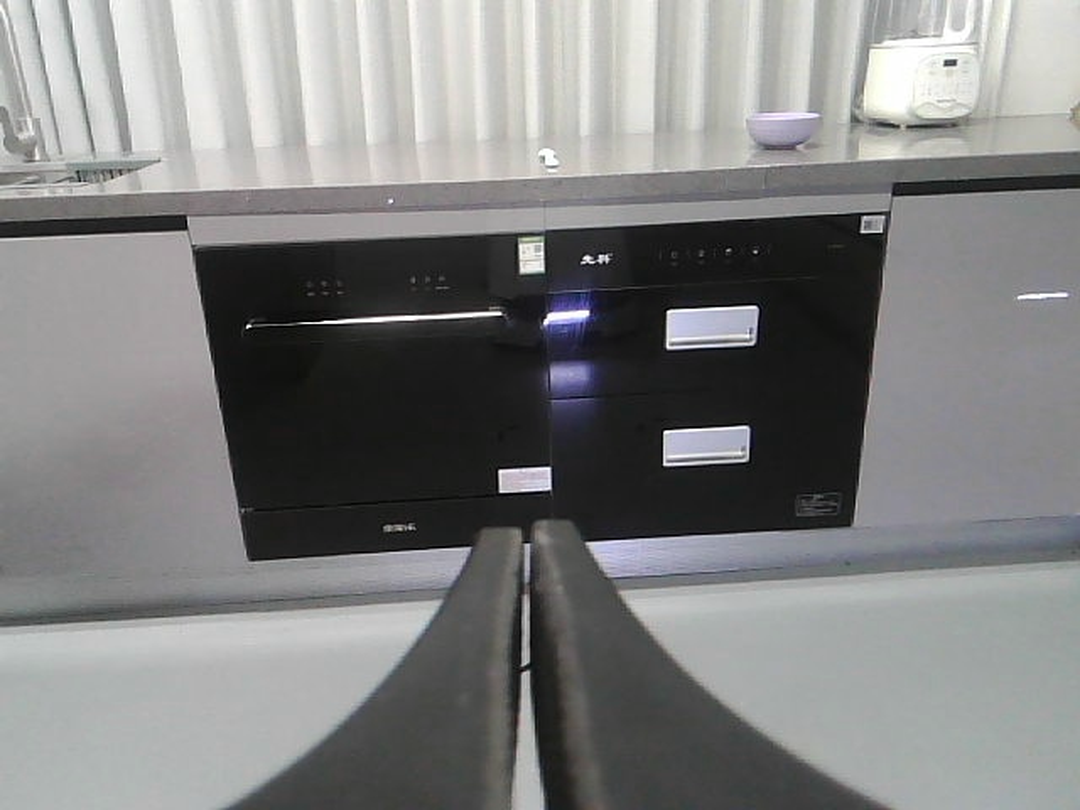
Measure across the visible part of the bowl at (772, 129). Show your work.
True size ≈ 11.6 cm
Opposite edges: (748, 129), (815, 129)
Apparent size = 815 − 748 = 67 px
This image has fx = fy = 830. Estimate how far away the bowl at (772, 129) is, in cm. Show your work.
Distance from the camera = focal length × true size / apparent size = 830 × 11.6 / 67 = 143.7 cm
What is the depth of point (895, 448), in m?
1.577
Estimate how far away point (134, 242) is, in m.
1.345
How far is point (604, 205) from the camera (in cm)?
137.4
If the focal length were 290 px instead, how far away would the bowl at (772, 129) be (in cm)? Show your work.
Distance from the camera = focal length × true size / apparent size = 290 × 11.6 / 67 = 50.2 cm
